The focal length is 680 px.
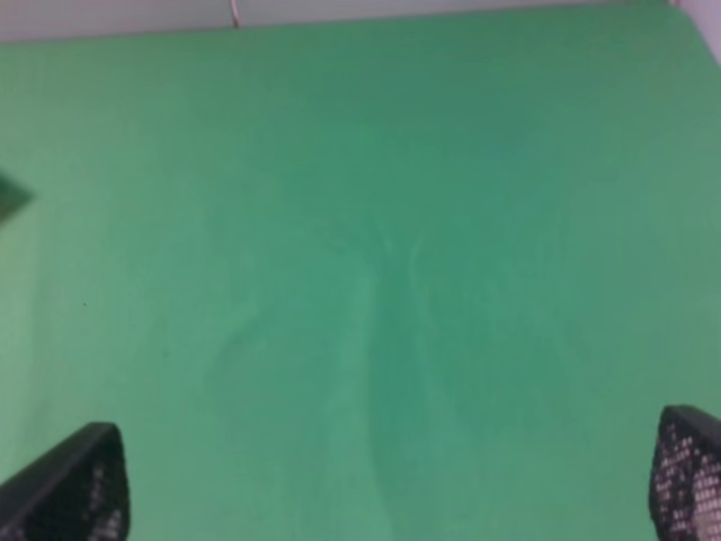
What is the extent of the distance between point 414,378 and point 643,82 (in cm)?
34.4

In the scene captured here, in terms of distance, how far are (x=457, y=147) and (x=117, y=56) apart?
318 millimetres

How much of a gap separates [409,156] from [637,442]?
26.2 cm

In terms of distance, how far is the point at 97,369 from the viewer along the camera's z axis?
1.389 feet

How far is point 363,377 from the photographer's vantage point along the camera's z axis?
16.33 inches

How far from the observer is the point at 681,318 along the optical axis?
43.5cm

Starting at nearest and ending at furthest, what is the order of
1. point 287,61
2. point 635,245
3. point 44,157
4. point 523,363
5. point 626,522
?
point 626,522 → point 523,363 → point 635,245 → point 44,157 → point 287,61

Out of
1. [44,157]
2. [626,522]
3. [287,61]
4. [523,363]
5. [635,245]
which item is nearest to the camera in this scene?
[626,522]

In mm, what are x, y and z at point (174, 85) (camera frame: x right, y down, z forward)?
(-161, -160, 591)

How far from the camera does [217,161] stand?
532mm

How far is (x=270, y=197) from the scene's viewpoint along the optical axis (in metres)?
0.507

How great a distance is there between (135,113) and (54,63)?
0.109m

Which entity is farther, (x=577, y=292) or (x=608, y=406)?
(x=577, y=292)

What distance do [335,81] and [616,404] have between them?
35.0 centimetres

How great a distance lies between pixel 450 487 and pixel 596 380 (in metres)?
0.112

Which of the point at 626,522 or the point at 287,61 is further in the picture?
the point at 287,61

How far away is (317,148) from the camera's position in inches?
21.24

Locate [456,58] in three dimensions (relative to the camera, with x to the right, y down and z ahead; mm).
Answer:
(83, -188, 606)

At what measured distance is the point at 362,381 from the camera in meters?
0.413

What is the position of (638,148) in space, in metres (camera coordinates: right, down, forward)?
(0.211, -0.095, 0.531)

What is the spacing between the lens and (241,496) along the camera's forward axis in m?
0.374

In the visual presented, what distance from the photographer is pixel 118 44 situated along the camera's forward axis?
62.9cm

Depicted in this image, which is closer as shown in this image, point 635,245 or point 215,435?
point 215,435
